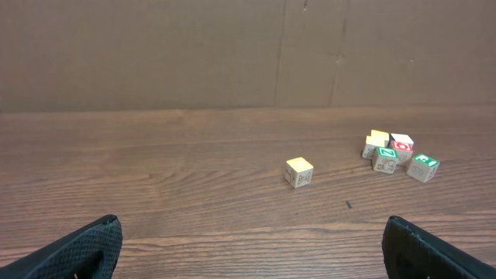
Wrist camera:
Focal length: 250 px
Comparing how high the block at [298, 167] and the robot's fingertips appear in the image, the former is higher.
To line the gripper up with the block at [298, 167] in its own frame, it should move 2.8 inches to the right and 4.8 inches down.
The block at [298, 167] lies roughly 10.9 inches from the fingertips.
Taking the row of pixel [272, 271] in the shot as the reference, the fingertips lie above it.
